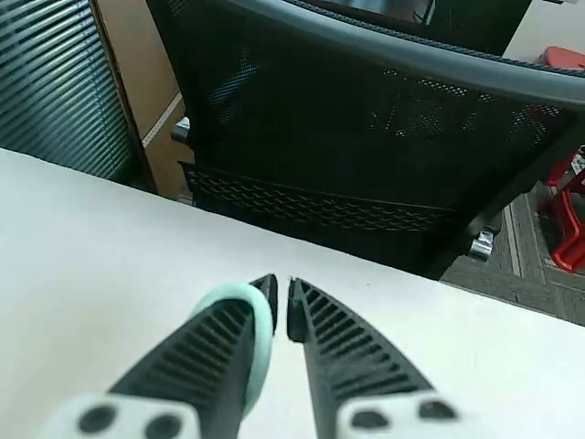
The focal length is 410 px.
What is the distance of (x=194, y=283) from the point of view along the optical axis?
33.9 centimetres

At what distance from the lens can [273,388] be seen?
0.980 feet

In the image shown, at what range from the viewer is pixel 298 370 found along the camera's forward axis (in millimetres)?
309

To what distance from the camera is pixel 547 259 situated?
146.6 cm

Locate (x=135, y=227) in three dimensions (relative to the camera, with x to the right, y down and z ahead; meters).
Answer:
(-0.145, 0.007, 0.364)

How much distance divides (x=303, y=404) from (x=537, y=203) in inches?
66.15

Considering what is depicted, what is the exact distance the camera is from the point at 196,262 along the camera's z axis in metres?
0.352

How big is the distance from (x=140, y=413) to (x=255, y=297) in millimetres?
49

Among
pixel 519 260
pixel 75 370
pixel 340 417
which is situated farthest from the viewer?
pixel 519 260

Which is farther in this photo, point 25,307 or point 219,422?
point 25,307

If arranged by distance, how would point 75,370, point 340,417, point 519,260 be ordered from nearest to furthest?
point 340,417
point 75,370
point 519,260

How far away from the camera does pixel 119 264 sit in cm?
33.8

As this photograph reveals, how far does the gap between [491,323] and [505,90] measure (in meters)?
0.198

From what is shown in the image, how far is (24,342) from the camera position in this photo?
0.947 feet

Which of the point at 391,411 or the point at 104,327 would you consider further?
the point at 104,327

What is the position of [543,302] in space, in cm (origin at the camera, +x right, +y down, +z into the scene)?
(78.1, 26.5, 133.3)

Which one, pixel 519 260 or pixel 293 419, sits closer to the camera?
pixel 293 419

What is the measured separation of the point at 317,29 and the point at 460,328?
27.3 centimetres

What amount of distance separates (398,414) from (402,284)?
1.005 ft

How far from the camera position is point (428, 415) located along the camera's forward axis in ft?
0.245

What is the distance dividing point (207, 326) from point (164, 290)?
24.5 centimetres

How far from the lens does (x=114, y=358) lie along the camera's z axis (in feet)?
0.960

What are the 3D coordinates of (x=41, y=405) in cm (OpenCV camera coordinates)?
(-16.8, 12.0, 26.7)
